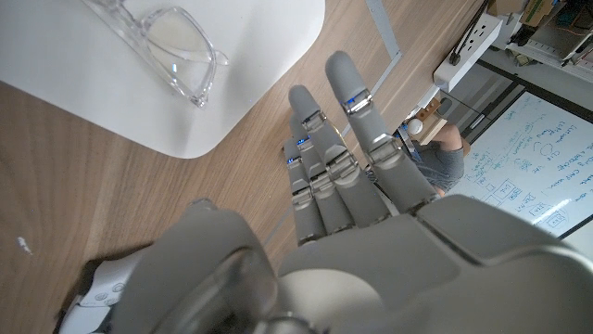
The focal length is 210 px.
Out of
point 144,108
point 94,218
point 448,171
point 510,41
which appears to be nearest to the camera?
point 144,108

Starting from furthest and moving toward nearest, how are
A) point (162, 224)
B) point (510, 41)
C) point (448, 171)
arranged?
point (510, 41) > point (448, 171) > point (162, 224)

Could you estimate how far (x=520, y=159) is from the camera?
4.960 ft

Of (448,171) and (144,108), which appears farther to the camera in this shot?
(448,171)

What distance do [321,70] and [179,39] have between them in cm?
18.1

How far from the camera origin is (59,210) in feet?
0.63

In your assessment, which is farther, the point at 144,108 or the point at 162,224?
the point at 162,224

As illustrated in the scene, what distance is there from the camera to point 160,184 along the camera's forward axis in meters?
0.24

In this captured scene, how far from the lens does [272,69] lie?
0.20 m

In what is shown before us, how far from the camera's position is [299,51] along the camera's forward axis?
0.681ft

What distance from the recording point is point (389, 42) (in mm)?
328

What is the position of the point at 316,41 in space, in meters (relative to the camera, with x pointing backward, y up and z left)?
(-0.243, 0.148, -0.022)

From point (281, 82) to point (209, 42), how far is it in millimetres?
104

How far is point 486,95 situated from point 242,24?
2.31 metres

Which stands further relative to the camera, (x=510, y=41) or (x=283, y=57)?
(x=510, y=41)

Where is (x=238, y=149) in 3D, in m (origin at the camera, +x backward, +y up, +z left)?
(-0.279, 0.034, 0.080)

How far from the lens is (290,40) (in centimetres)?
19.5

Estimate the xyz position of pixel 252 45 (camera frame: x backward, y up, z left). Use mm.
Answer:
(-179, 105, 39)

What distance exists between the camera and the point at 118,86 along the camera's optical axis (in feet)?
0.47

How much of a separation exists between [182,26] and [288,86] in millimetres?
136

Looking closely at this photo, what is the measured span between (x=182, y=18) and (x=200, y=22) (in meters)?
0.01

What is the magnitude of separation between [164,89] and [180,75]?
0.02m

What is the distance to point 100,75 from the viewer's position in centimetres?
13.5
